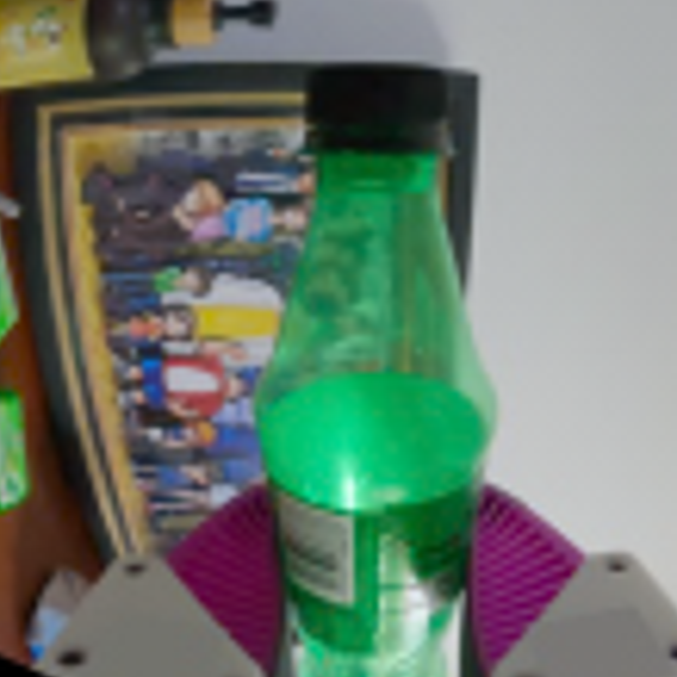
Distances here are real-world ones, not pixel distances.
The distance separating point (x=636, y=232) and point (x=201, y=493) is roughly nineteen inches.
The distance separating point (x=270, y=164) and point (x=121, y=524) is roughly fourteen inches.
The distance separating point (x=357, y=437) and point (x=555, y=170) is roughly seventeen inches.
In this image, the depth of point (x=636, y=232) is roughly eighteen inches.
